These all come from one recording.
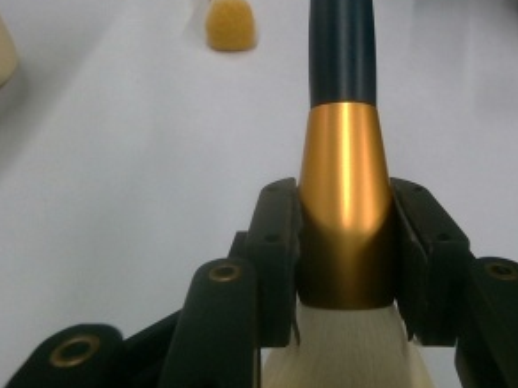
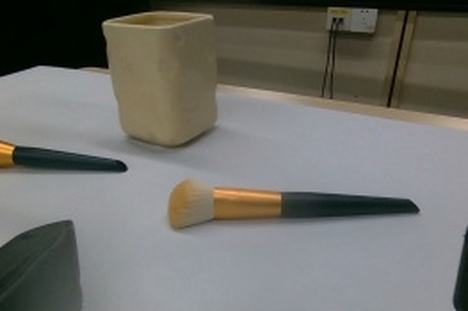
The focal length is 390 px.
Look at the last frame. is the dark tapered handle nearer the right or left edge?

left

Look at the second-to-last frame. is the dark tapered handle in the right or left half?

right

